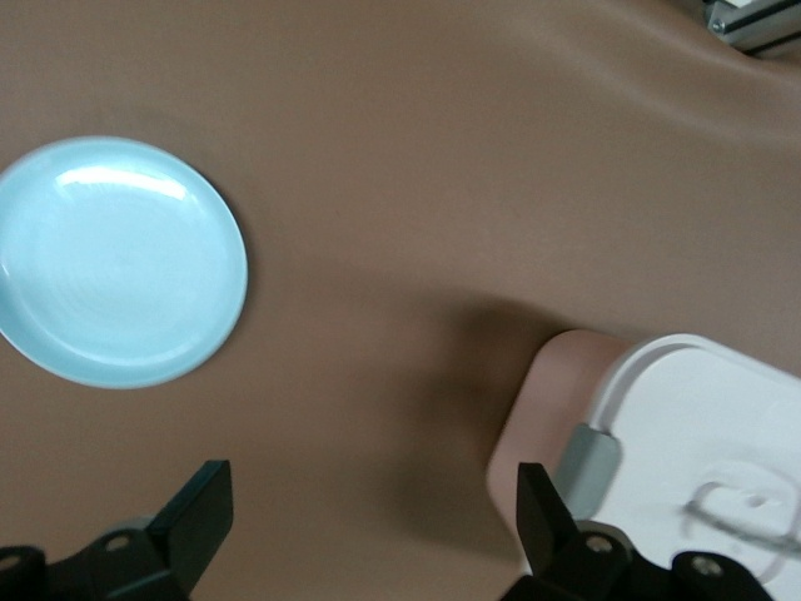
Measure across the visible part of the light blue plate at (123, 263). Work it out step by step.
Actual span: about 18.9 cm
Opposite edges: (123, 139), (123, 387)
Span in pixels = 387 - 139 = 248 px
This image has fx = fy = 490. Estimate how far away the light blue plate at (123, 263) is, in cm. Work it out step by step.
Depth = focal length * actual span / span in pixels = 490 * 18.9 / 248 = 37.3 cm
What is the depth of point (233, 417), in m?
0.419
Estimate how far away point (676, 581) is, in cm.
9.6
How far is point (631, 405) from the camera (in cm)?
32.6
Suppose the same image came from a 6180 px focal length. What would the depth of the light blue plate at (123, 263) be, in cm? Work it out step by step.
Depth = focal length * actual span / span in pixels = 6180 * 18.9 / 248 = 471.0 cm
